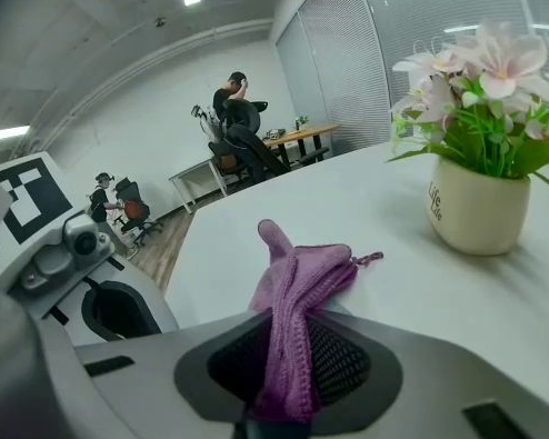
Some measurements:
> Along the viewing direction, how far away is point (151,310)?
around 107 mm
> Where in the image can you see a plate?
no plate in view
> Where in the image do you see the cloth, and how far from the camera (in millimeters)?
(295,296), 100 mm
> Work out how far point (167,127) is from the camera's viewpoint.
around 2842 mm
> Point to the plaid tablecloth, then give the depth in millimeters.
no plaid tablecloth visible
